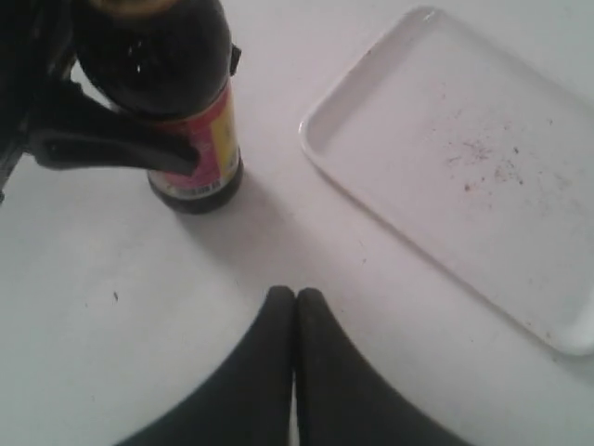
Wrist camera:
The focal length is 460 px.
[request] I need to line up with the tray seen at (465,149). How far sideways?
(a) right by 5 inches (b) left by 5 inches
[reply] a
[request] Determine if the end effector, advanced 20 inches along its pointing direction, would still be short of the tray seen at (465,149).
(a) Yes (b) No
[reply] b
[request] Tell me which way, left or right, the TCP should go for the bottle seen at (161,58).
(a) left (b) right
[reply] a
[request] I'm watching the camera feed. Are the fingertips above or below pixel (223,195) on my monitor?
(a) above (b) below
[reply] b
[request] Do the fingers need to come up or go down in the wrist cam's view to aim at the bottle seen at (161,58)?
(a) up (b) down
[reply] a
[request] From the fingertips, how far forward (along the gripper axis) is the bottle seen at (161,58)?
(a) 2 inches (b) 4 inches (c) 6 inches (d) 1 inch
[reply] b
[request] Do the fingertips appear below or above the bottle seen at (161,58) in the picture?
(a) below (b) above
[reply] a
